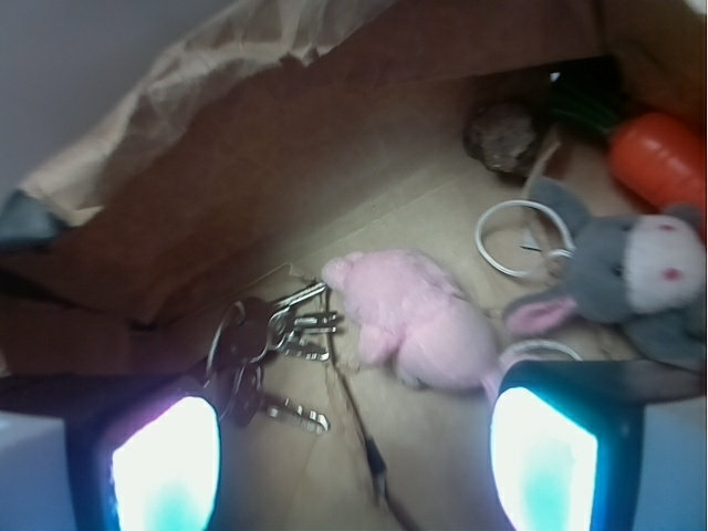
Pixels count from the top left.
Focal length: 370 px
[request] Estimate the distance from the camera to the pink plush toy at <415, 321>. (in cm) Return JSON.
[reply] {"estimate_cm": 13.0}
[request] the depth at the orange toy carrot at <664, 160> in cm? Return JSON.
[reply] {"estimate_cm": 11.8}
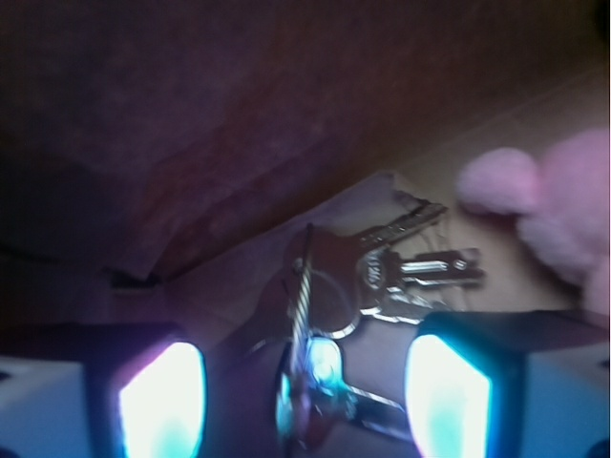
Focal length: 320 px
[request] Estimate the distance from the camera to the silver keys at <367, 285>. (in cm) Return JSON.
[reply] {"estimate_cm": 8.8}
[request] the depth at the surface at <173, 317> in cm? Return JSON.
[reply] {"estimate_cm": 10.8}
